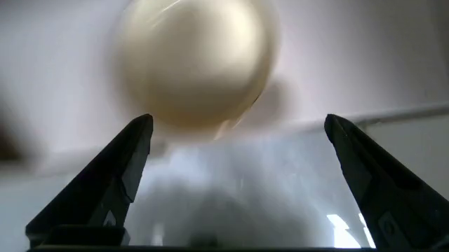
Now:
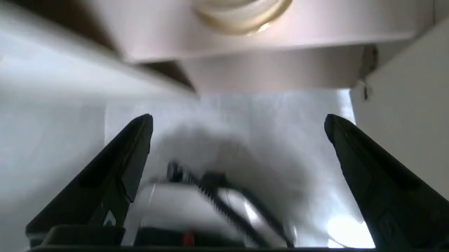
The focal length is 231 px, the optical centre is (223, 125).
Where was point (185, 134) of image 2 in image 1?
[162, 192]
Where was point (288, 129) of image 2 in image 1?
[278, 173]
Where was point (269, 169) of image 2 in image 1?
[263, 222]
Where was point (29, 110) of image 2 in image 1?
out of view
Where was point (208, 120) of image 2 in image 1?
[186, 172]
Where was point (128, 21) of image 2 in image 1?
[43, 113]
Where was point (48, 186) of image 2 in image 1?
out of view
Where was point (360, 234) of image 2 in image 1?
out of view
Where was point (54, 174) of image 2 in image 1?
out of view
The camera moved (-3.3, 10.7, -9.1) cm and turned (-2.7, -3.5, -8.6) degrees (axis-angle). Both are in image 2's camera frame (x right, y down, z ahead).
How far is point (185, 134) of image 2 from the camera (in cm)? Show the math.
Match in image 1: (162, 192)
Lens distortion: small
With the camera's turn undone = (162, 192) rotated by (2.7, 3.5, 8.6) degrees = (169, 171)
Parallax in y = 171 - 134 = 37 px
Pixels from centre = 171 - 125 = 46 px
Depth = (focal length * move down - pixels from centre * move ahead) / parallax = (231 * 10.7 - 46 * (-9.1)) / 37 = (2471.7 - (-418.6)) / 37 = 2890.3 / 37 = 78.1 cm
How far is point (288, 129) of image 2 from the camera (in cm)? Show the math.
Match in image 1: (278, 173)
Lens distortion: small
With the camera's turn undone = (278, 173) rotated by (2.7, 3.5, 8.6) degrees = (285, 171)
Parallax in y = 171 - 129 = 42 px
Pixels from centre = 171 - 125 = 46 px
Depth = (focal length * move down - pixels from centre * move ahead) / parallax = (231 * 10.7 - 46 * (-9.1)) / 42 = (2471.7 - (-418.6)) / 42 = 2890.3 / 42 = 68.8 cm
